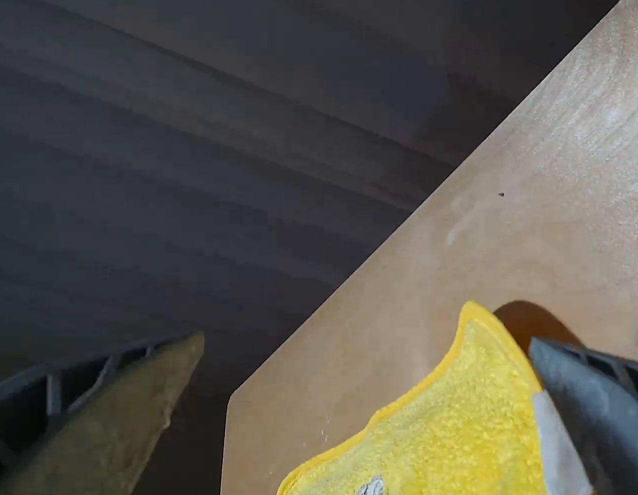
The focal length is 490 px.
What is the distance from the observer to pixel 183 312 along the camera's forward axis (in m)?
1.623

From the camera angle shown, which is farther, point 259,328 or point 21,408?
point 259,328

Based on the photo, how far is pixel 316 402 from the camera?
436 mm

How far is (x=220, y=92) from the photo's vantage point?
0.930m

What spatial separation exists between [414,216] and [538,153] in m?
0.120

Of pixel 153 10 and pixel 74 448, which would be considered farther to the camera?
pixel 153 10

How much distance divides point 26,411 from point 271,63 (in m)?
0.877

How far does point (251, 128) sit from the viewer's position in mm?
997

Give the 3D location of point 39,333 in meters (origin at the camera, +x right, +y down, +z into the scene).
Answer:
(-1.036, 0.324, 1.796)

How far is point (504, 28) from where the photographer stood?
0.801 m

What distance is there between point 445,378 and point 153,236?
1153 mm

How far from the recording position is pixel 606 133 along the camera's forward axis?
21.5 centimetres

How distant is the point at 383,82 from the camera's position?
35.59 inches

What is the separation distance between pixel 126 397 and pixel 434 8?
2.779 ft

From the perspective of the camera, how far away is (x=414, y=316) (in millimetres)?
332

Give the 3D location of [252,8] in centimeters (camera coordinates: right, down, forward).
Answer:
(-11.9, -40.1, 78.8)

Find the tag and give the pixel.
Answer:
[561, 469]

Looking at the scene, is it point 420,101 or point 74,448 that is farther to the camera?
point 420,101
